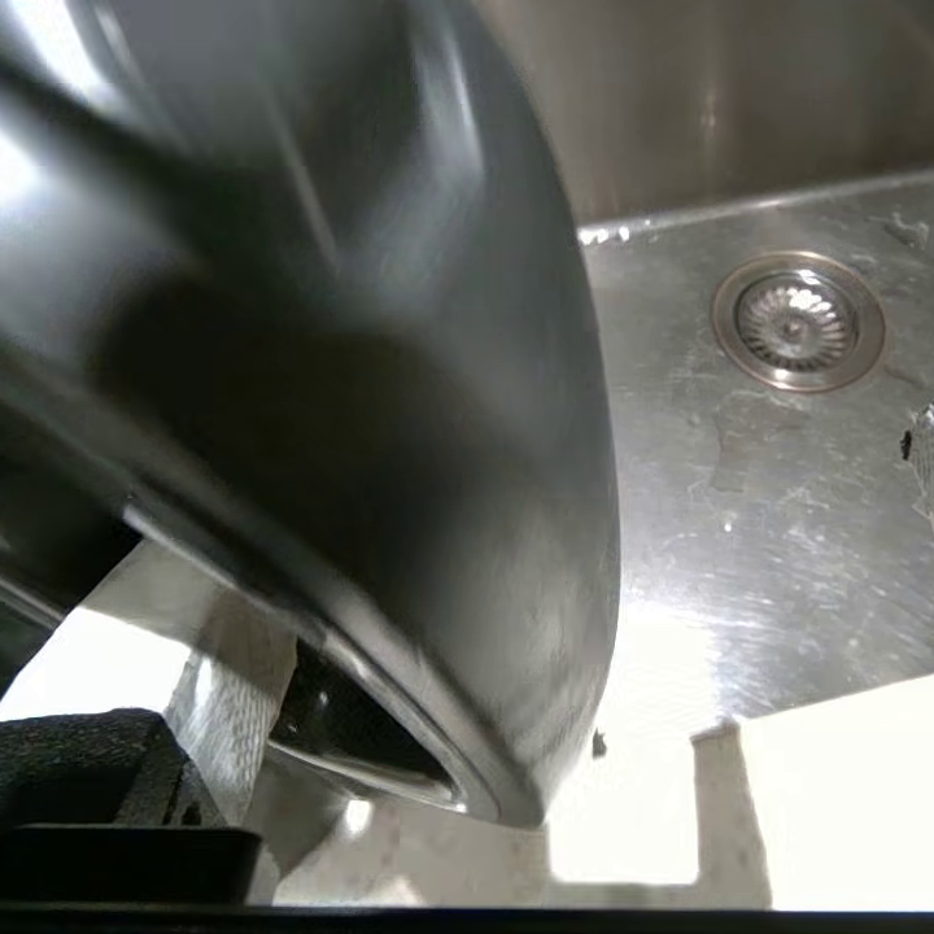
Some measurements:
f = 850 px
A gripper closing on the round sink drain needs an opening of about 117 mm.
